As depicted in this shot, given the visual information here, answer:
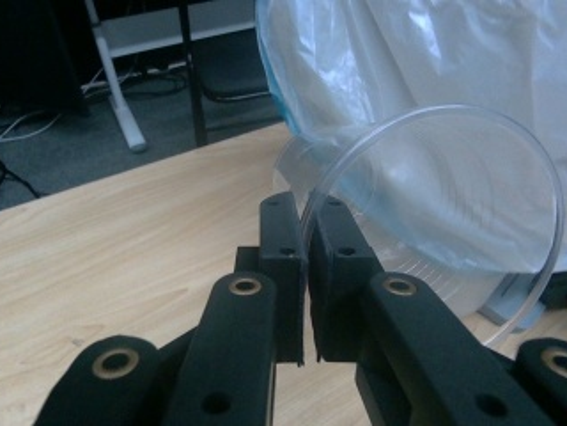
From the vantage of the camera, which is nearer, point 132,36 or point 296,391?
point 296,391

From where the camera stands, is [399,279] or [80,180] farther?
[80,180]

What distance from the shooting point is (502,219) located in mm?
205

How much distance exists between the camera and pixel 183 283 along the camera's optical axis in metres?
0.332

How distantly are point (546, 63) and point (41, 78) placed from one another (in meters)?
1.722

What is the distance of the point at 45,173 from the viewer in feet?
4.727

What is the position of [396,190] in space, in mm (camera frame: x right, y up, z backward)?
(59, 12, -206)

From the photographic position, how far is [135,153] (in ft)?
5.003

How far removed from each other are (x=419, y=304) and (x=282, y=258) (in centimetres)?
2.8

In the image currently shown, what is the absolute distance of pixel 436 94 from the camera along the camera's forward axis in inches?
7.03

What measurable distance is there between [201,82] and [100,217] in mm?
718

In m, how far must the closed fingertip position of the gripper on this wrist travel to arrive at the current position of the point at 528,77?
0.119

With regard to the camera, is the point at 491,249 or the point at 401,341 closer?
the point at 401,341

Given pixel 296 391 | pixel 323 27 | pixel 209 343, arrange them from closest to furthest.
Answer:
pixel 209 343
pixel 323 27
pixel 296 391

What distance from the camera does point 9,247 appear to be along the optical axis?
36.0 centimetres

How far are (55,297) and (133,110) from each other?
1629mm

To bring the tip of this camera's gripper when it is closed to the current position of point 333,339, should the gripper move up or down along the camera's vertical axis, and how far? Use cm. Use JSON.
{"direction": "down", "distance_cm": 2.0}

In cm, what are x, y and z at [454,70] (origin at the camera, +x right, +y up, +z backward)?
(7.3, 6.1, -16.8)

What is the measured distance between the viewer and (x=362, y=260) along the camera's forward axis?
80 millimetres

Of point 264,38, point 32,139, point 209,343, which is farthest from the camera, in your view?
point 32,139

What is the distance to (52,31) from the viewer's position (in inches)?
49.83

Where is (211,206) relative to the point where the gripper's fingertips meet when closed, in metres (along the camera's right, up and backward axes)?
(-0.079, 0.014, -0.288)

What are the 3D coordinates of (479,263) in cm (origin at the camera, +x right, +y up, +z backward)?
(11.2, -2.9, -22.7)

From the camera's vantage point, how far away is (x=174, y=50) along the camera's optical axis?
1996mm

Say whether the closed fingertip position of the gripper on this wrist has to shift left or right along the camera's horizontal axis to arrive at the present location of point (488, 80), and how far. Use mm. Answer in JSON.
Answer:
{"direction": "right", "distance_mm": 81}

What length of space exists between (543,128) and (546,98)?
14 millimetres

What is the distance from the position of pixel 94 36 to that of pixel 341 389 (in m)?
1.664
